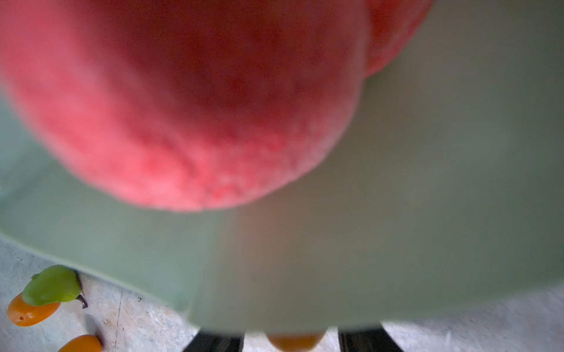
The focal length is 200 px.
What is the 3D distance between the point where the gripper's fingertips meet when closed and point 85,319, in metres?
0.24

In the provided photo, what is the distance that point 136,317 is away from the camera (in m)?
0.16

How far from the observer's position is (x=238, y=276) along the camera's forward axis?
2.78 inches

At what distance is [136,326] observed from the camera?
16.6 centimetres

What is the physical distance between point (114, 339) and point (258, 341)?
162 mm

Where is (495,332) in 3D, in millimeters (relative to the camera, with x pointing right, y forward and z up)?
(81, 78, -59)

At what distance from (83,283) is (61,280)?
0.02 meters

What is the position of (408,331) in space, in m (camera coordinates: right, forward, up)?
(0.053, 0.090, -0.067)

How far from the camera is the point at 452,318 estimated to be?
83 mm

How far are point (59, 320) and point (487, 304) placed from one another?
0.37m

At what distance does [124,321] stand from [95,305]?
38 mm

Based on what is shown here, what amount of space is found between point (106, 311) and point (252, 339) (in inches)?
6.09

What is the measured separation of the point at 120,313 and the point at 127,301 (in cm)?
1.9

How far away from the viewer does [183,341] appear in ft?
0.48

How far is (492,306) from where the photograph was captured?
0.251ft

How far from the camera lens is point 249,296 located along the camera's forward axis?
0.224 ft

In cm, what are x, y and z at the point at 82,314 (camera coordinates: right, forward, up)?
(-20.5, 19.5, -13.0)

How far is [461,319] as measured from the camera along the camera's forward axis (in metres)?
0.08

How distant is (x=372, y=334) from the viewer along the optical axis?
0.202 ft
